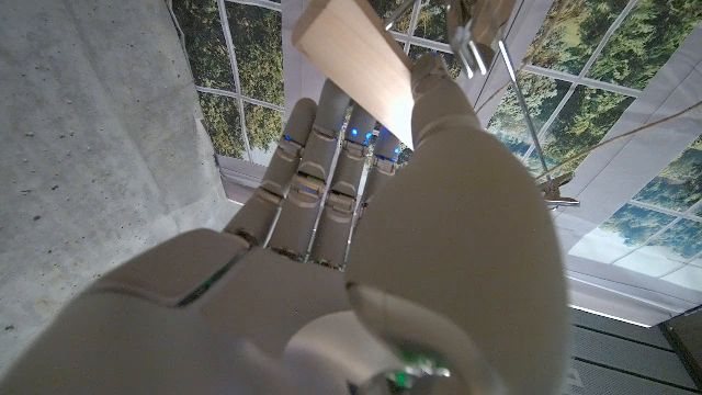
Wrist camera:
From where this photo was taken, how far away is point 223,146? No need to be exact.
762 mm
Along the viewing direction, how far away is point 602,204? No need to be exact.
607 mm
Give me the direct distance from point 223,146 to point 234,72. No need to be exact.
234 mm
How far off is point 193,113 from whoever took this picture? No need to be exact.
720 mm
What's the as-the-crow-flies distance from point 193,113 to point 78,212? No need to be exact.
351 mm
If I drew a straight line from point 602,204 to point 89,156, how long would it be? No need to be exact.
1187 mm
Can you tell me whether point 234,72 or point 614,89 is closer to the camera?
point 614,89
the depth at point 78,212? No need to be exact.
518 mm
